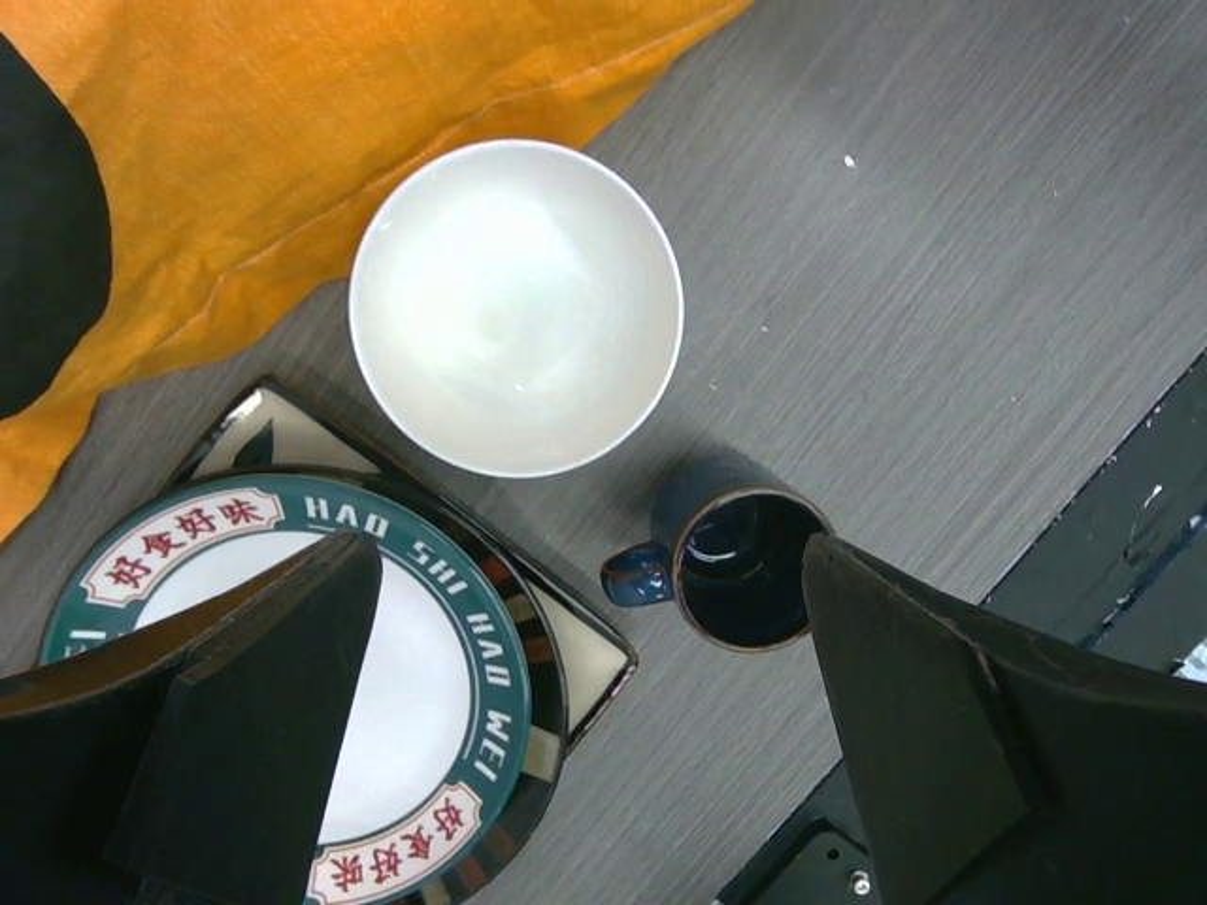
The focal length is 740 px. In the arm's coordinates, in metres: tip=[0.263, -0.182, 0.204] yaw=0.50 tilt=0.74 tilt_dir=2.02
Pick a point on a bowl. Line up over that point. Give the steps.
Bowl: at (515, 306)
Spot straight below the gripper: (578, 458)
Gap right in the image ≈ -0.025 m
Gap up in the image ≈ 0.057 m
Image right, in the arm's axes = (cos(yaw), sin(yaw)) = (cos(0.50), sin(0.50)) = (0.878, 0.479)
Image up, in the arm's axes = (-sin(yaw), cos(yaw)) = (-0.479, 0.878)
Move = gap right × image right + gap up × image up = -0.025 × (0.878, 0.479) + 0.057 × (-0.479, 0.878) = (-0.049, 0.038) m
Target = tip + move = (0.263, -0.182) + (-0.049, 0.038) = (0.214, -0.144) m
Length of the move = √((-0.049)² + 0.038²) = 0.062 m
Lined up before moving (within 0.02 m)? 0.062 ≥ 0.02, so no
